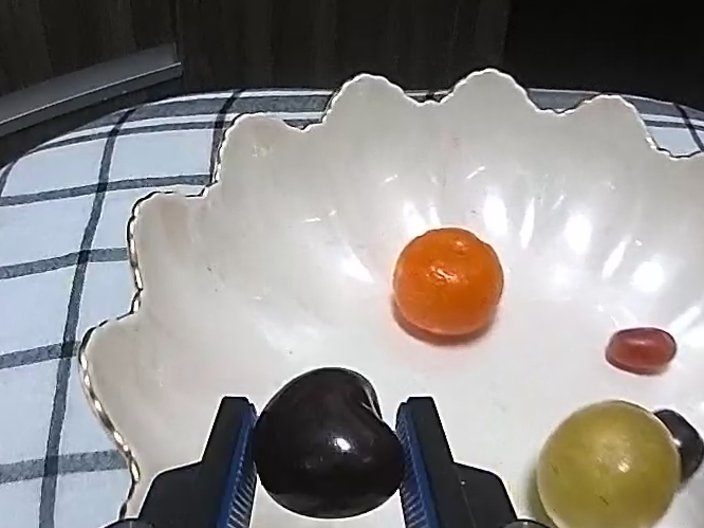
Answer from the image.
Looking through the camera, which side of the dark cherry at (330, 455) does the green grape at (611, 459) not sit on, right or left? Return JSON.

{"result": "left"}

Suppose the picture is mirrored left-to-right. Is the dark cherry at (330, 455) then to the left or right of the green grape at (611, 459)? Return JSON.

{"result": "right"}

When rendering a z-buffer whose values increase with distance from the camera, which has the larger value, the dark cherry at (330, 455) or the green grape at (611, 459)? Return JSON.

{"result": "the green grape"}

If someone said the dark cherry at (330, 455) is nearer the camera than the green grape at (611, 459), would they be right or wrong? Return JSON.

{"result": "right"}

